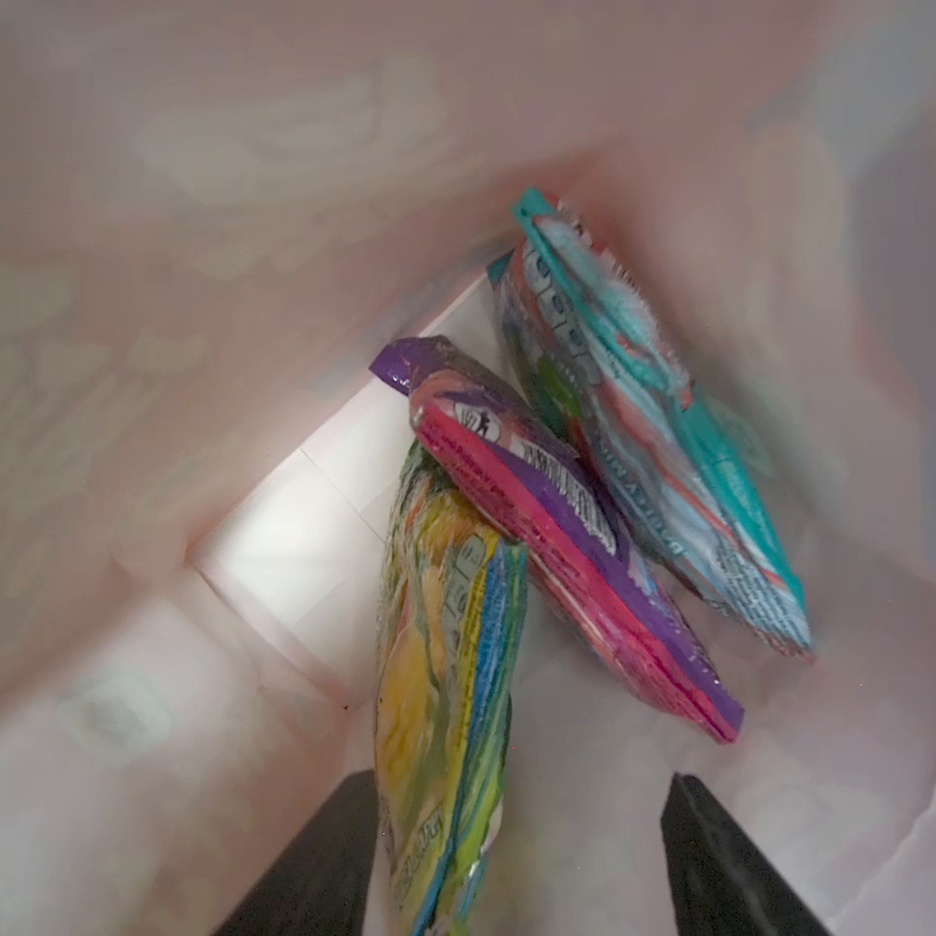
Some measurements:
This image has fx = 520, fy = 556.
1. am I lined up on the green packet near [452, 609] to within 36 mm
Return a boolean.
True
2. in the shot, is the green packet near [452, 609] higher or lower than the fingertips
Higher
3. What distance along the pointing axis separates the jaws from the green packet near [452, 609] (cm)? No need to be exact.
5
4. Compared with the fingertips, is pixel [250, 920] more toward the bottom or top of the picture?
Bottom
